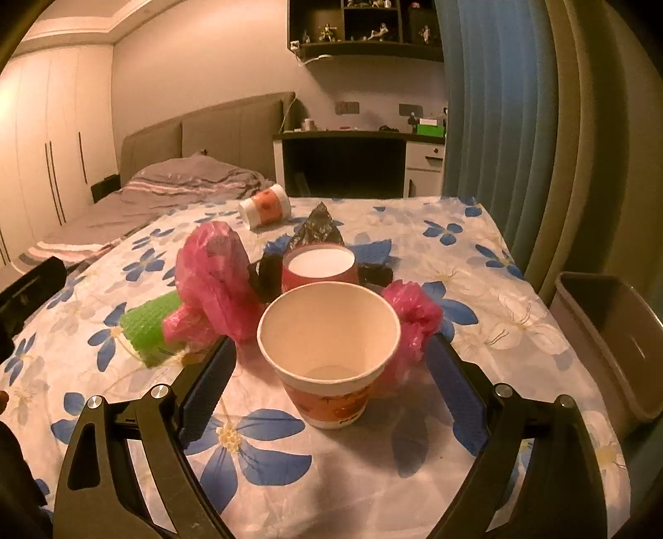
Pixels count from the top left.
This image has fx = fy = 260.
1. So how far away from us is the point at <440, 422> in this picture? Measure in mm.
152 millimeters
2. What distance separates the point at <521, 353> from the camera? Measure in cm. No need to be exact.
19 centimeters
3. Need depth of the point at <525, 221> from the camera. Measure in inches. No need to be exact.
18 inches
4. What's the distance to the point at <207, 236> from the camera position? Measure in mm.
186 millimeters
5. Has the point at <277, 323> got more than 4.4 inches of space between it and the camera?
yes
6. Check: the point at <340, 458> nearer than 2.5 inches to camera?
no
